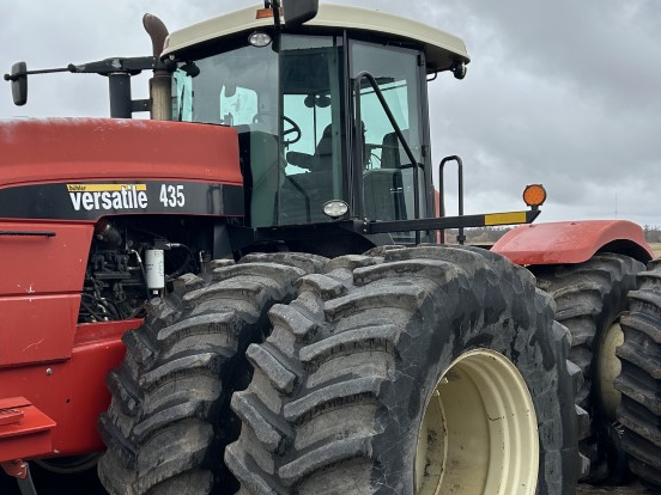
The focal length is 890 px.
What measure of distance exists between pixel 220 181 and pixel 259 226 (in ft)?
1.21

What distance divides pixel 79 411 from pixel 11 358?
1.38 feet

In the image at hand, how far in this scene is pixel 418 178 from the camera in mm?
5640

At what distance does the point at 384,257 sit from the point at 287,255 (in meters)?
0.57

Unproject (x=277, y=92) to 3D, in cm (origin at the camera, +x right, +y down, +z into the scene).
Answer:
(-29, -83, 478)

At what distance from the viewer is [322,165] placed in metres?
4.90

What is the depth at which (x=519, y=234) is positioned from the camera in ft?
19.9

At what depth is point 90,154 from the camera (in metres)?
3.82

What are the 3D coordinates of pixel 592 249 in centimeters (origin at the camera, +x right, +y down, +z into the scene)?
(159, 1, 567)

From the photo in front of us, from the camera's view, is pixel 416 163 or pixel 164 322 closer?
pixel 164 322

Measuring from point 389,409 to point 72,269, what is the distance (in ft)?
5.11

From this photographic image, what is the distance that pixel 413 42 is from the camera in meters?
5.53

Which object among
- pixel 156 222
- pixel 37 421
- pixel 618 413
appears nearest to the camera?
pixel 37 421

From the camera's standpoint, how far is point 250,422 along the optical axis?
3006mm

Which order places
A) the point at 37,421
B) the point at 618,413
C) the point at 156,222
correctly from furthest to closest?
the point at 618,413 → the point at 156,222 → the point at 37,421

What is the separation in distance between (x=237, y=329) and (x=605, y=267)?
311 centimetres

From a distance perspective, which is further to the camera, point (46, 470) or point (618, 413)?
point (618, 413)

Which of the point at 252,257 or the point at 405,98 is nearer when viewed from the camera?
the point at 252,257

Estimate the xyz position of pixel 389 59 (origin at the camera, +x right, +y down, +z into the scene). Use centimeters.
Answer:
(34, -112, 536)

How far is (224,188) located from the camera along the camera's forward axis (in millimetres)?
4492

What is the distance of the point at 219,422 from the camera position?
339 centimetres

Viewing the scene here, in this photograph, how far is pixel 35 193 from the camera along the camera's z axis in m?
3.59

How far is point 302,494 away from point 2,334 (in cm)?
142
